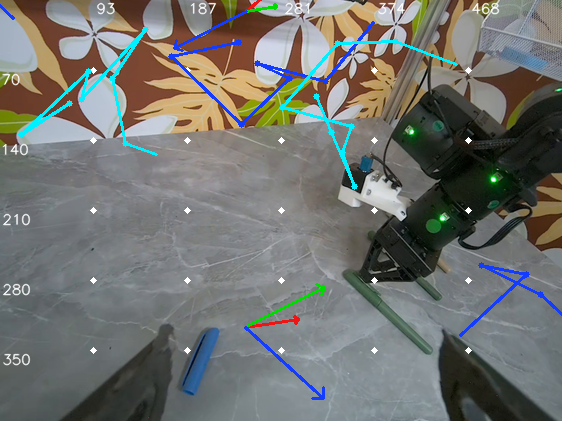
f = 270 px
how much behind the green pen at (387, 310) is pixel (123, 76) Around 8.8 centimeters, I think.
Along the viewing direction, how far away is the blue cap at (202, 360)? I'd say 28.3 centimeters.
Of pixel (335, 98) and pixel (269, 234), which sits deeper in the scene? It would be pixel (335, 98).
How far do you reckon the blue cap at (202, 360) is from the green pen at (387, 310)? Somewhere around 23.6 centimeters.
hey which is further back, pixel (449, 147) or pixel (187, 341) pixel (187, 341)
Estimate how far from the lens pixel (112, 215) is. Close to 39.2 centimeters.
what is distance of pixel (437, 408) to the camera Pixel (437, 408) sits about 29.4 centimeters away.
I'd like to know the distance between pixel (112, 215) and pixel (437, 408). Around 45.9 centimeters.
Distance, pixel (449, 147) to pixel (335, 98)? I get 48.4 centimeters.
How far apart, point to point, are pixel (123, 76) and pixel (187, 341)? Looks like 39.3 centimeters.
